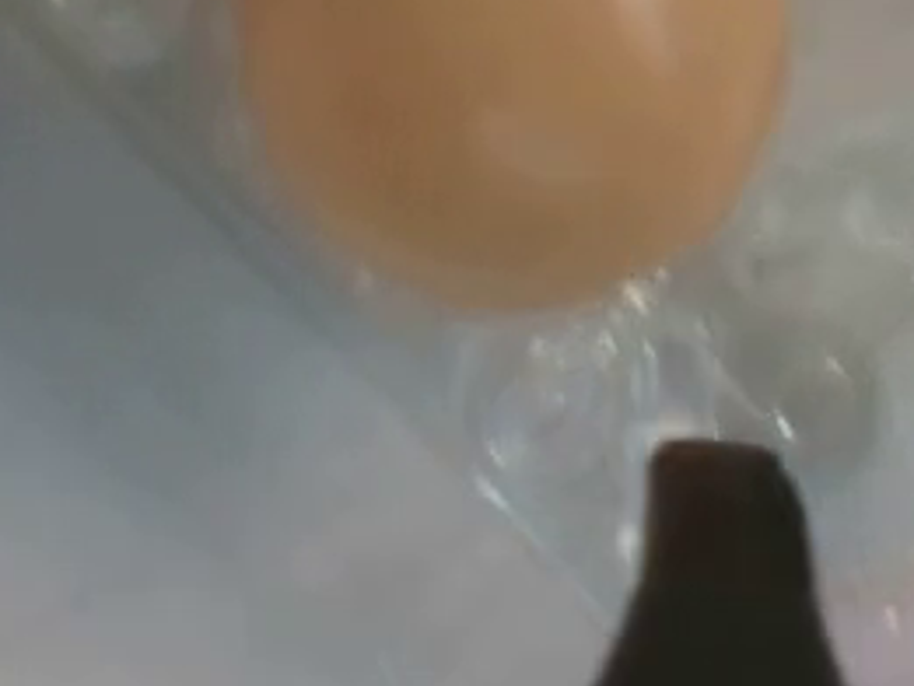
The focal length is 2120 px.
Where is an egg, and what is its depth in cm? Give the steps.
Location: (506, 22)
Endpoints: (236, 28), (786, 28)
Apparent span = 786 - 236 = 550 px
Physical span ~ 4.5 cm
Distance = focal length * physical span / apparent span = 2120 * 4.5 / 550 = 17.3 cm
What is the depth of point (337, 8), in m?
0.166
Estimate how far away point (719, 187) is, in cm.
17.1
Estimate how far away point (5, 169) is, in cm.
21.7
